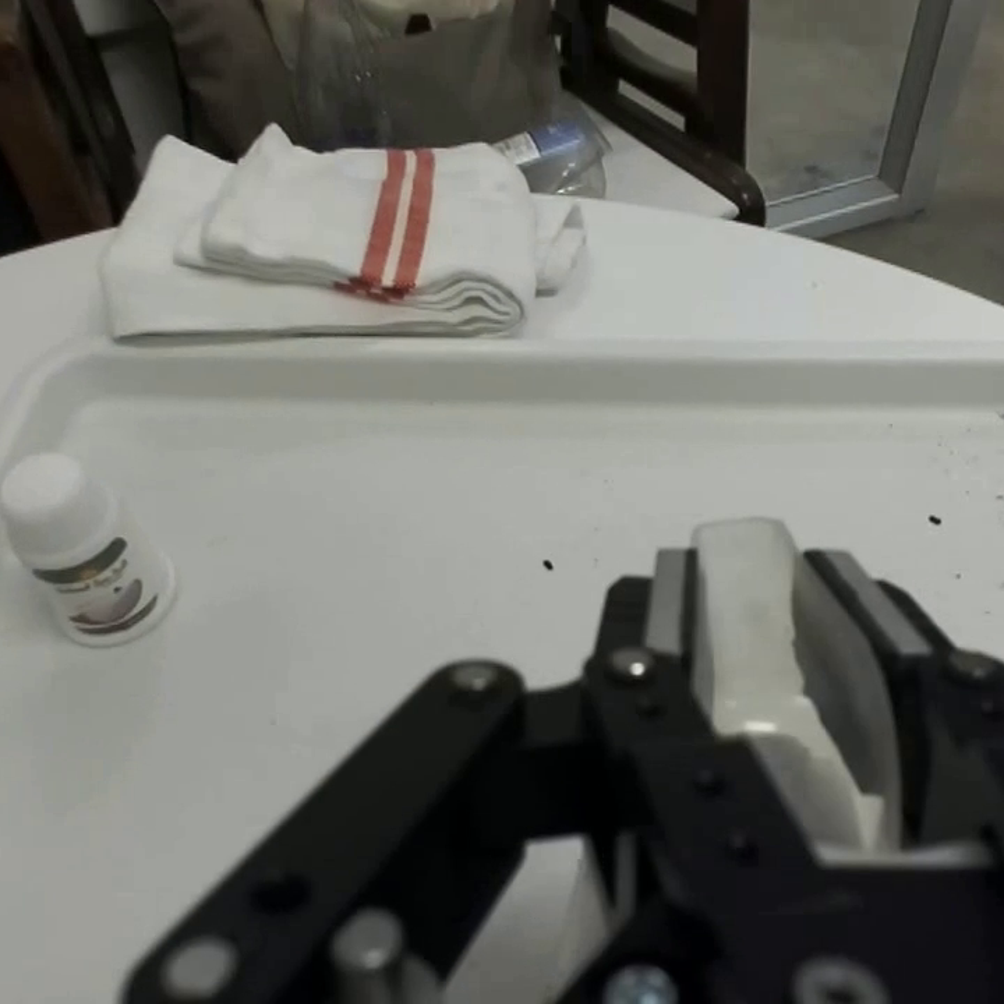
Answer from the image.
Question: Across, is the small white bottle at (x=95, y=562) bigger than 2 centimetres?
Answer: Yes

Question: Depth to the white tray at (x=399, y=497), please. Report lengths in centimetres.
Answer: 42.1

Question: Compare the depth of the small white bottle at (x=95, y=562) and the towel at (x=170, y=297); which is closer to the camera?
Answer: small white bottle

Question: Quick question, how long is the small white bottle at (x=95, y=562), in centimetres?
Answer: 7.5

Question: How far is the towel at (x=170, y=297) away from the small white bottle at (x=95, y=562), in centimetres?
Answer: 14.6

